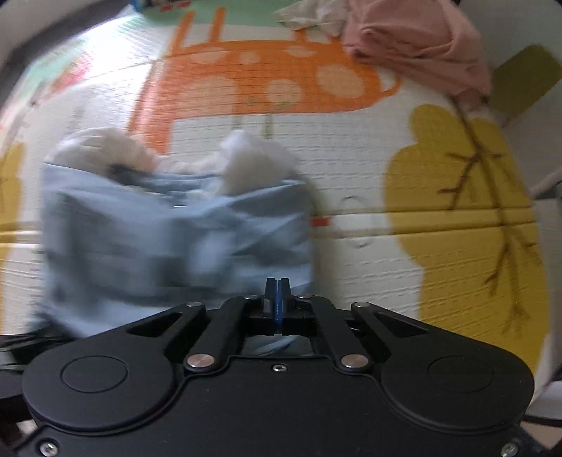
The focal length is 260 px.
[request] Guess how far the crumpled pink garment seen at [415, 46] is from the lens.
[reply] The crumpled pink garment seen at [415, 46] has a depth from the camera of 10.9in.
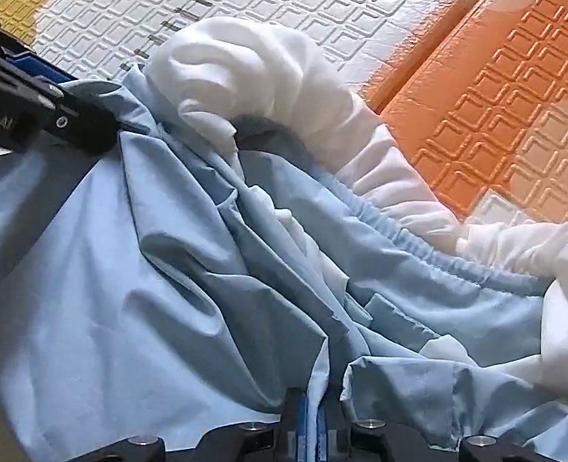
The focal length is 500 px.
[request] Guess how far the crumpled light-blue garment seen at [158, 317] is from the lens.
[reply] The crumpled light-blue garment seen at [158, 317] has a depth from the camera of 6.1in.
